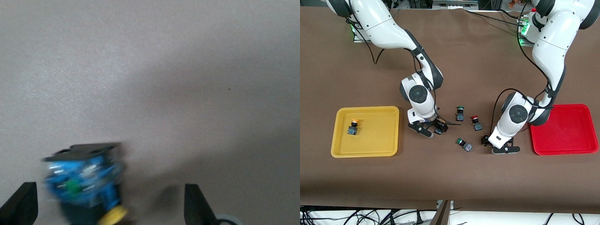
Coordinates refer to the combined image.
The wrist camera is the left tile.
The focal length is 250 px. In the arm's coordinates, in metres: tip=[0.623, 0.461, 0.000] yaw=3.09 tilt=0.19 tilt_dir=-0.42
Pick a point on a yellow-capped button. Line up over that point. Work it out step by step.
Yellow-capped button: pixel (112, 217)
Where the gripper would land: (113, 189)
Error right in the picture ≈ 0.003 m
Error up in the picture ≈ -0.008 m
Picture right, in the arm's axes = (cos(yaw), sin(yaw)) = (cos(3.09), sin(3.09)) = (-0.999, 0.052)
Picture up, in the arm's axes = (-sin(yaw), cos(yaw)) = (-0.052, -0.999)
Move = error right × picture right + error up × picture up = 0.003 × (-0.999, 0.052) + (-0.008) × (-0.052, -0.999) = (-0.003, 0.008) m
New position = tip + move = (0.623, 0.461) + (-0.003, 0.008) = (0.620, 0.469) m
Distance to move = √((-0.003)² + 0.008²) = 0.009 m
Lined up already (within 0.02 m)? 0.009 < 0.02, so yes
